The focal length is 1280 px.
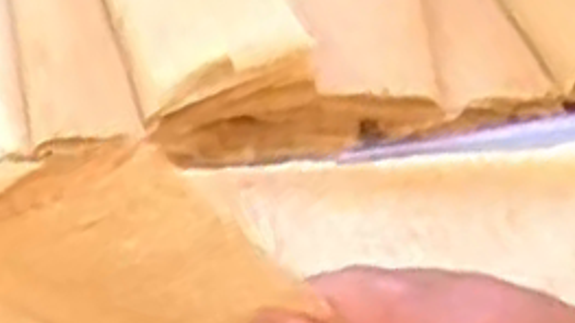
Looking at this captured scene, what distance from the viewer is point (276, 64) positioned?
0.696 m

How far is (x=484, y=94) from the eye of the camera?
751 mm

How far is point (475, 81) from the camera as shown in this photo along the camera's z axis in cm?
75.6

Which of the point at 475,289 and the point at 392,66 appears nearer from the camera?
the point at 475,289

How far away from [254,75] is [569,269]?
20.0 centimetres

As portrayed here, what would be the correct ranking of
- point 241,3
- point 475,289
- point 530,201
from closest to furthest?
point 475,289, point 530,201, point 241,3

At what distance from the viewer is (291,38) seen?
27.78 inches

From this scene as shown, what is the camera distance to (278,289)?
36.7 cm

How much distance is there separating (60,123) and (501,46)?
275 millimetres

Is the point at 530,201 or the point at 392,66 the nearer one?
the point at 530,201

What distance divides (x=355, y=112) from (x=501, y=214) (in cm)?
14.9

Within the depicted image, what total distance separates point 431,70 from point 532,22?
0.083 metres

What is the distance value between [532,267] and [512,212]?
0.085 feet

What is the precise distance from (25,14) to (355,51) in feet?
0.649

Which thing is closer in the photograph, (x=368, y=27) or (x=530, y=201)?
(x=530, y=201)

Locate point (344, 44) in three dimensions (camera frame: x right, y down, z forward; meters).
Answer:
(0.032, -0.067, 0.731)

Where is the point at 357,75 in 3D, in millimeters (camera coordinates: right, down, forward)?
(39, -48, 720)

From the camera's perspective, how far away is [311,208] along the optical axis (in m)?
0.573

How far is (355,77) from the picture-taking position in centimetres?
72.0

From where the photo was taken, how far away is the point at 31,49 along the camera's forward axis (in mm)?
730

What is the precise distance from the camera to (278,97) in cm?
70.9

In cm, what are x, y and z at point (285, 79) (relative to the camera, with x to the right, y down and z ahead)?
(-0.1, -4.5, 70.1)

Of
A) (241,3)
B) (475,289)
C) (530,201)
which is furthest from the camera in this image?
(241,3)
